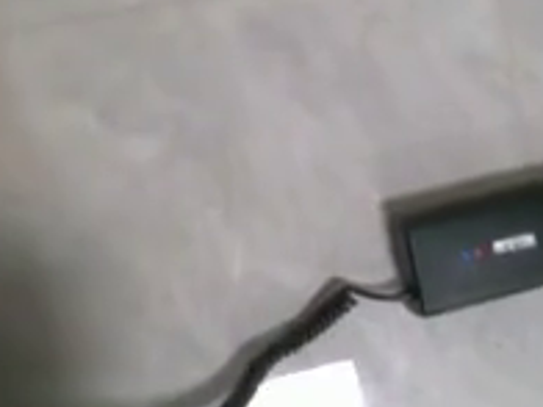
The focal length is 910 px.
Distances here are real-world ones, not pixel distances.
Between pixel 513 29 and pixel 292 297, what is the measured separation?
33.0 centimetres

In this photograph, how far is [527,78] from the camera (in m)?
0.874

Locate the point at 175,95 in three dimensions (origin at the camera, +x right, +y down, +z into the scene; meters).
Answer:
(-0.087, -0.096, 0.823)

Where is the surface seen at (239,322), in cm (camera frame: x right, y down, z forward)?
(-3.1, 11.2, 84.7)

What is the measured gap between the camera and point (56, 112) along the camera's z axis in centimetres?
80.7

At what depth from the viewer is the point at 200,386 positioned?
2.768 ft

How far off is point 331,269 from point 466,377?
171 millimetres

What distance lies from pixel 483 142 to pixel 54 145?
0.398 meters

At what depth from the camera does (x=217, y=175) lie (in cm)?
83.4

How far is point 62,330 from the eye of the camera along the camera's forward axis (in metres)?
0.817

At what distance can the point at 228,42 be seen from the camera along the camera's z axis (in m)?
0.829

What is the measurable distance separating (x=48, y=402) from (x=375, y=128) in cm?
39.3

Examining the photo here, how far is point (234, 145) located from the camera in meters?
0.835

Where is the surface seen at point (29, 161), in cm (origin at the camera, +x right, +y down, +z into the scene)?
(-21.5, -3.6, 80.3)

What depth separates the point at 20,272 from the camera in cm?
80.5

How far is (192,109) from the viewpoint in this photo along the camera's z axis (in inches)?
32.53

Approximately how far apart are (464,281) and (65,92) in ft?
1.315

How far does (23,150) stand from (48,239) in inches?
3.20
